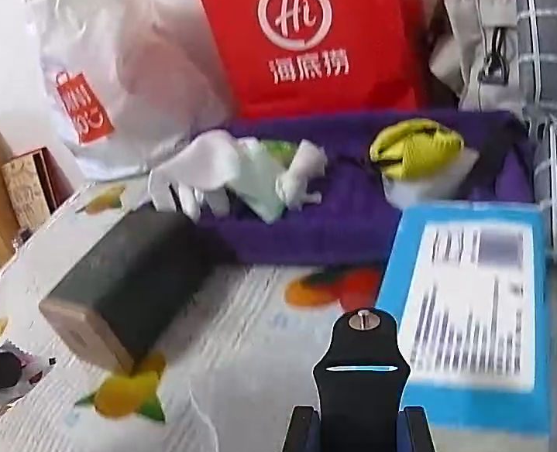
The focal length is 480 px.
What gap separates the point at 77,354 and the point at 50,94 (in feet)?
1.340

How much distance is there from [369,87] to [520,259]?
12.92 inches

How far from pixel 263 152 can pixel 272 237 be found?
0.387 ft

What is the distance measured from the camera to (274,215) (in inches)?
16.60

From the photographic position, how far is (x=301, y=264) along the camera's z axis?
1.211 ft

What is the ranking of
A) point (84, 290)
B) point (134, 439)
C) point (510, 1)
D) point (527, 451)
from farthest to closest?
point (510, 1), point (84, 290), point (134, 439), point (527, 451)

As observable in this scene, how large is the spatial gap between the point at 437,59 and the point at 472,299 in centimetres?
35.6

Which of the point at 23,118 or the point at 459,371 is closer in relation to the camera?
the point at 459,371

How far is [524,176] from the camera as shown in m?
0.335

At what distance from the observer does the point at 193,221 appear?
378 millimetres

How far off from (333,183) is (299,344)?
19.3 centimetres

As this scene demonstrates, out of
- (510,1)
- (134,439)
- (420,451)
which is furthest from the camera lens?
(510,1)

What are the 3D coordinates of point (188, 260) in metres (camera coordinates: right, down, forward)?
(-0.071, 0.026, 0.373)

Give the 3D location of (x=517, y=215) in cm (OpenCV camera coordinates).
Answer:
(13.8, -0.9, 25.4)

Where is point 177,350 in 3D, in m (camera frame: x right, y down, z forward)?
(-0.076, 0.088, 0.335)

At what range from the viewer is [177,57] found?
1.884ft

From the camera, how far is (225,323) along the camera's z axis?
1.130 feet

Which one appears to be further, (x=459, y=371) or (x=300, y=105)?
(x=300, y=105)

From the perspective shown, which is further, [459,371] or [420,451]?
[459,371]

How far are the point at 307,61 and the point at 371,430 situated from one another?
1.541ft

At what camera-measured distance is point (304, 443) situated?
9.6 centimetres

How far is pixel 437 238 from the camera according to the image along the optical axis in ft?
0.846

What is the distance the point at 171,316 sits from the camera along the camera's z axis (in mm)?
359
